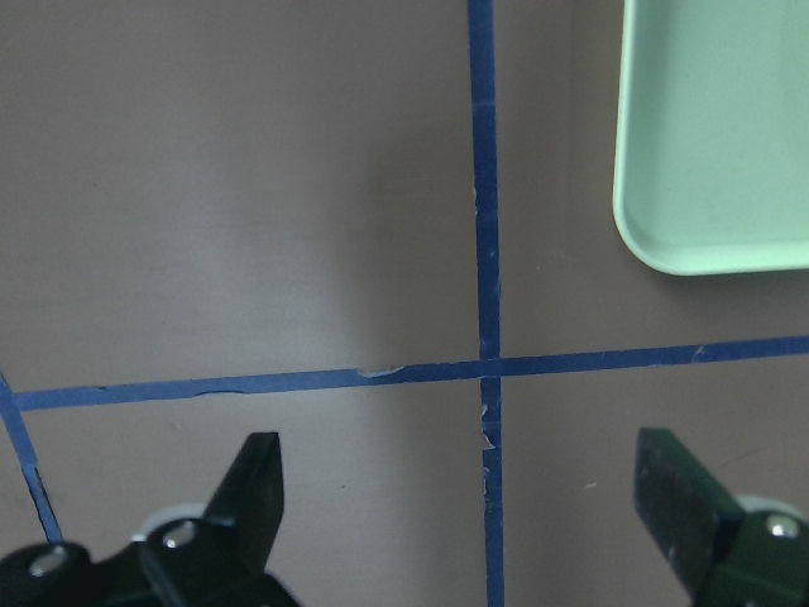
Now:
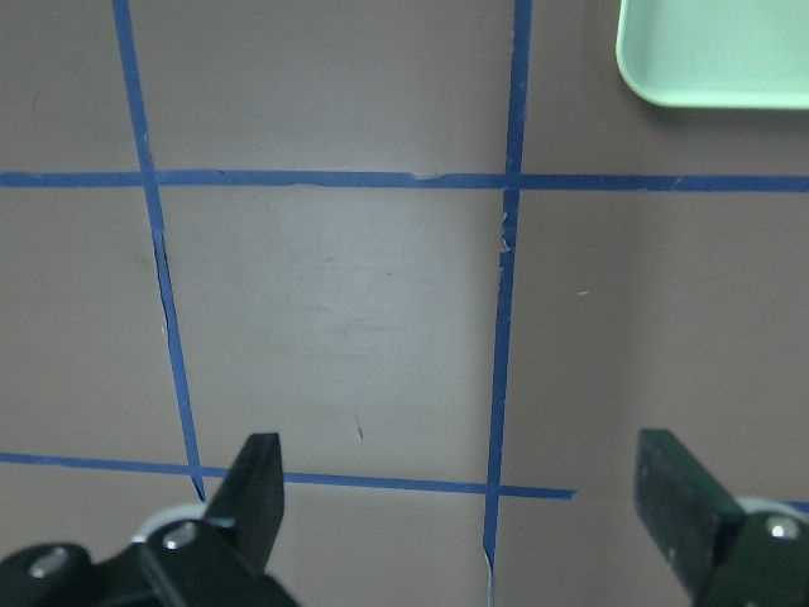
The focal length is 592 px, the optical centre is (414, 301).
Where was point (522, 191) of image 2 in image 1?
[504, 378]
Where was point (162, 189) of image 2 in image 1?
[26, 414]
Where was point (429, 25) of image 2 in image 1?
[361, 191]
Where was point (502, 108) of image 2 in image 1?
[468, 284]
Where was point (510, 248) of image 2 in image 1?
[494, 445]
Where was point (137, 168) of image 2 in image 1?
out of view
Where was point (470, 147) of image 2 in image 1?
[432, 333]
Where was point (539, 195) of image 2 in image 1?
[525, 381]
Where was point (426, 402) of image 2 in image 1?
out of view
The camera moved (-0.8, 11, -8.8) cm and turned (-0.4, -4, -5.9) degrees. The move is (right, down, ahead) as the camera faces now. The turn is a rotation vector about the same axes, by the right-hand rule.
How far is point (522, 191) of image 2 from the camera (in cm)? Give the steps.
Match in image 1: (504, 378)
Lens distortion: small
Corrected for the turn = (504, 378) rotated by (0.4, 4, 5.9) degrees = (538, 386)
Shift in y = 386 − 191 = 195 px
Pixels from centre = 386 − 301 = 85 px
Depth = (focal length × move down − pixels from centre × move ahead) / shift = (592 × 11 − 85 × (-8.8)) / 195 = (6512 − (-748)) / 195 = 7260 / 195 = 37.2 cm
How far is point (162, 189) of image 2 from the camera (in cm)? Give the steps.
Match in image 1: (26, 414)
Lens distortion: small
Corrected for the turn = (26, 414) rotated by (0.4, 4, 5.9) degrees = (74, 368)
Shift in y = 368 − 189 = 179 px
Pixels from centre = 368 − 301 = 67 px
Depth = (focal length × move down − pixels from centre × move ahead) / shift = (592 × 11 − 67 × (-8.8)) / 179 = (6512 − (-589.6)) / 179 = 7101.6 / 179 = 39.7 cm
